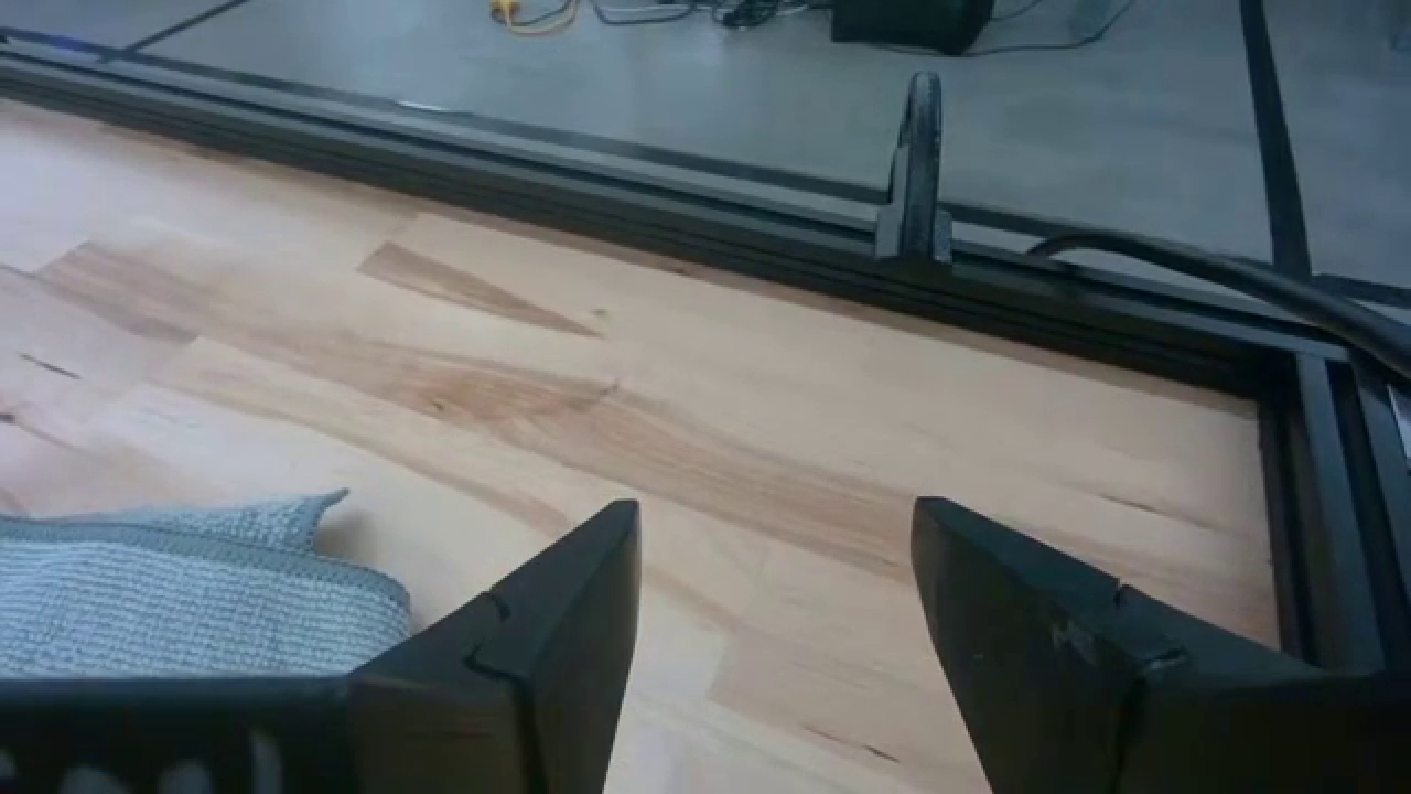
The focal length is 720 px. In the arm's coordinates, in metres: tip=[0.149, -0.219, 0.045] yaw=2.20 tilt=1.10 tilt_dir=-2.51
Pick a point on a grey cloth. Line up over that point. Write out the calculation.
Grey cloth: pixel (168, 596)
Where the gripper would land: (758, 686)
Offset right in the image: about -0.133 m
Offset up in the image: about 0.015 m
Image right, in the arm's axes = (cos(yaw), sin(yaw)) = (cos(2.20), sin(2.20)) = (-0.589, 0.808)
Image up, in the arm's axes = (-sin(yaw), cos(yaw)) = (-0.808, -0.589)
Move = offset right * image right + offset up * image up = -0.133 * (-0.589, 0.808) + 0.015 * (-0.808, -0.589) = (0.066, -0.116) m
New position = tip + move = (0.149, -0.219) + (0.066, -0.116) = (0.215, -0.335) m
Length of the move = sqrt(0.066^2 + (-0.116)^2) = 0.133 m
Lined up already (within 0.02 m)? 0.133 >= 0.02, so no
